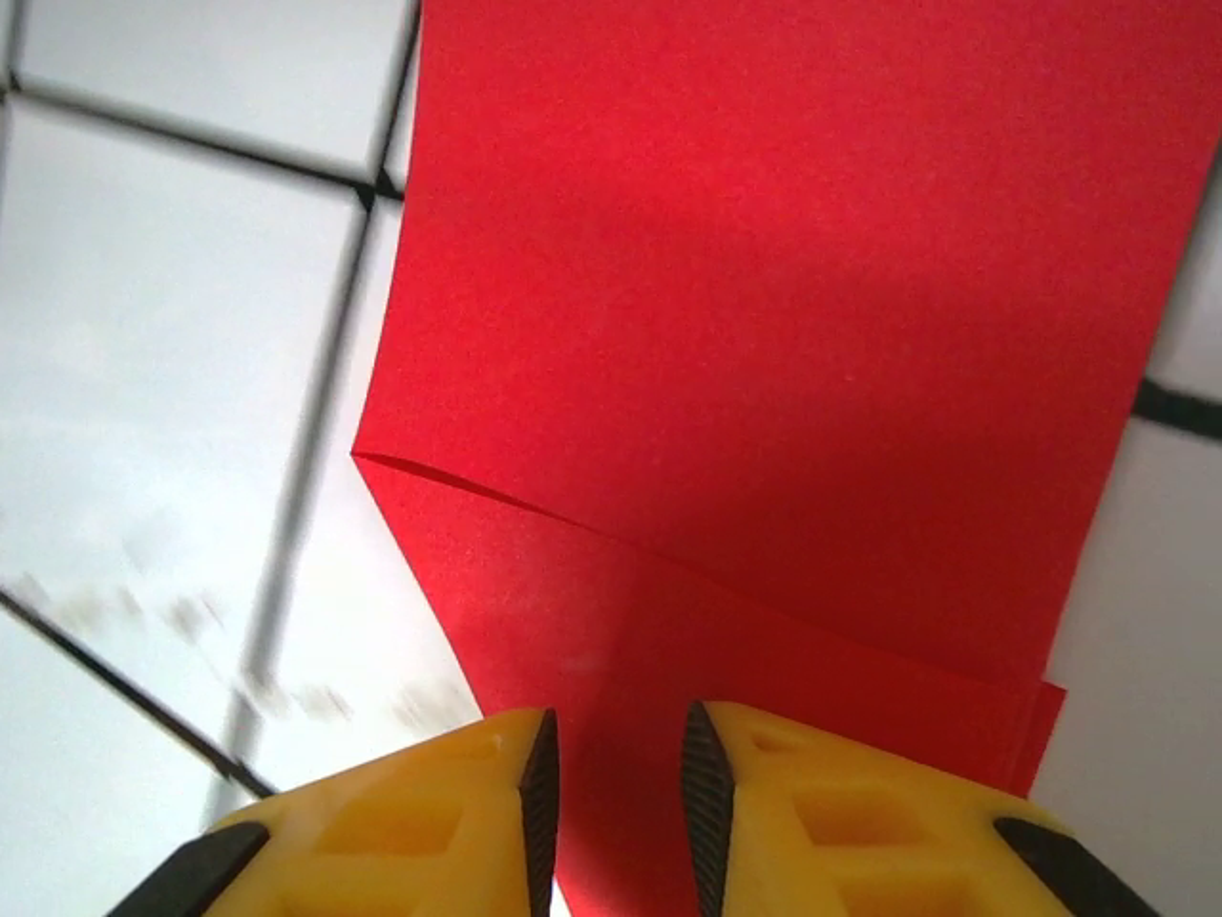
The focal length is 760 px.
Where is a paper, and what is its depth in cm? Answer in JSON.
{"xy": [764, 287], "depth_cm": 8.7}
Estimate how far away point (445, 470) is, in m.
0.107
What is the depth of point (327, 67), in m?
0.115
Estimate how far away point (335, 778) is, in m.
0.072
